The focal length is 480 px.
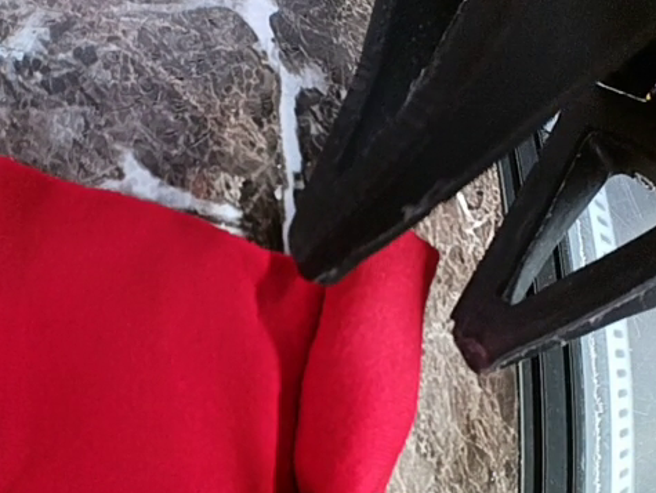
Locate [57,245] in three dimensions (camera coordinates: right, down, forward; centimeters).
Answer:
(-4.8, -0.1, 7.5)

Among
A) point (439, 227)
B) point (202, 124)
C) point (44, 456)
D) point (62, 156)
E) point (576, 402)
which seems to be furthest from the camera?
point (576, 402)

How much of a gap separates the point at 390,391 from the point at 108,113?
0.082 metres

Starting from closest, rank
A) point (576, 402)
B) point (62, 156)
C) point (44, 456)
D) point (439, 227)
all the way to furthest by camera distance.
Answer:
point (44, 456) < point (62, 156) < point (439, 227) < point (576, 402)

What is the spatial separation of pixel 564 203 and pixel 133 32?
10.6 cm

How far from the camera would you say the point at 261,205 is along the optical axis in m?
0.111

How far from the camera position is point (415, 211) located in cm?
6.3

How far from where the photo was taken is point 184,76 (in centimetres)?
10.6

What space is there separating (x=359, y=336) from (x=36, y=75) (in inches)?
3.43

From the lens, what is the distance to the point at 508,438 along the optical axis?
14.7 centimetres

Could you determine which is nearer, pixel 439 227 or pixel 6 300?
pixel 6 300

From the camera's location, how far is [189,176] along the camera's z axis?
0.101 m

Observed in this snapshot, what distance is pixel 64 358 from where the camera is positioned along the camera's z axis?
70 mm

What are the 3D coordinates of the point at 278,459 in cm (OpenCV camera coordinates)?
(-1.0, 4.2, 8.8)

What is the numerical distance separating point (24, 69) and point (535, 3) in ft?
0.314

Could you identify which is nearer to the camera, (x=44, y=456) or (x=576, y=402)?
(x=44, y=456)

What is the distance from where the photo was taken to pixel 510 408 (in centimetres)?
15.1

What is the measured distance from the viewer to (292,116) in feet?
0.406

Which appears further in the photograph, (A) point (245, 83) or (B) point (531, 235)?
(A) point (245, 83)

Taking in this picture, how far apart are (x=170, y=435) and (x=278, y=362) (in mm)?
27

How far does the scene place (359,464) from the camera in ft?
0.268

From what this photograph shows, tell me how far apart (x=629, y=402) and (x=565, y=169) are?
19.9cm

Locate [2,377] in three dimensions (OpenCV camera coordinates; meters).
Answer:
(-0.053, 0.021, 0.062)
